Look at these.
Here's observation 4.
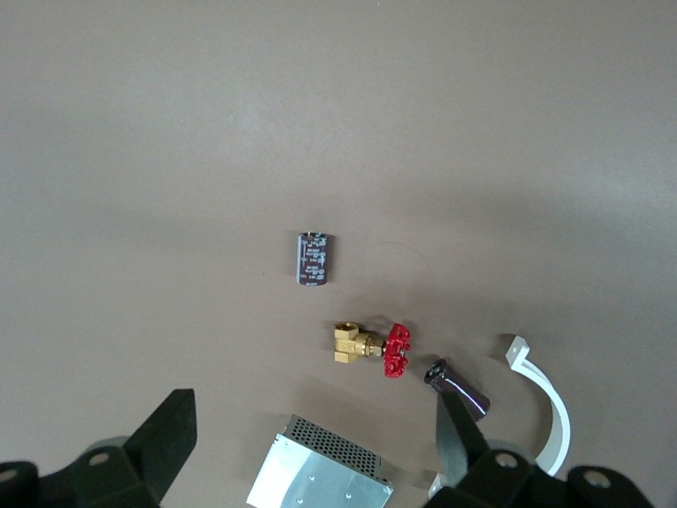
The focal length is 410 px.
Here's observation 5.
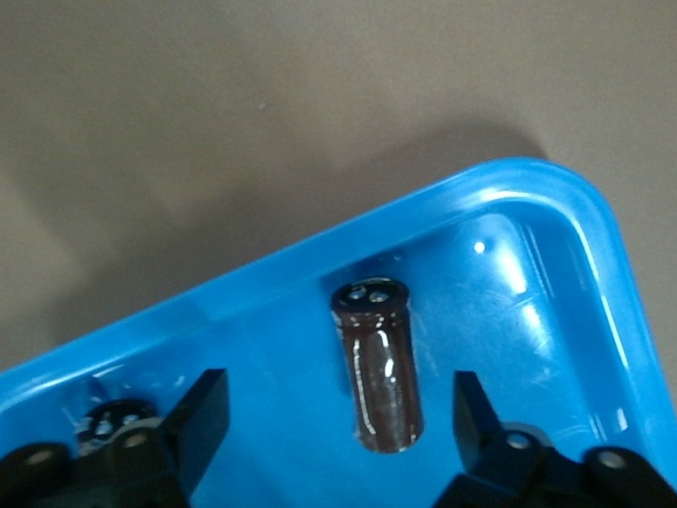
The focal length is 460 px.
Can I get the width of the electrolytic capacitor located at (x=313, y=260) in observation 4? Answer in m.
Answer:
Around 0.028 m
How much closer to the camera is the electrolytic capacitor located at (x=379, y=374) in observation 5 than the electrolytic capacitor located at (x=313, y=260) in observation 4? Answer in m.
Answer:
0.216 m
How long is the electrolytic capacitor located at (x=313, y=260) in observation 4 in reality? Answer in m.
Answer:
Around 0.049 m
